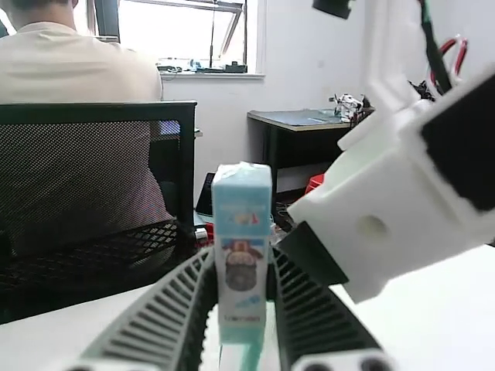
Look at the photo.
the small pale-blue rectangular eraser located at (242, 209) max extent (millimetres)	64
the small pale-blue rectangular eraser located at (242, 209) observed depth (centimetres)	11
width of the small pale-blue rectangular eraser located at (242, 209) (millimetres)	17
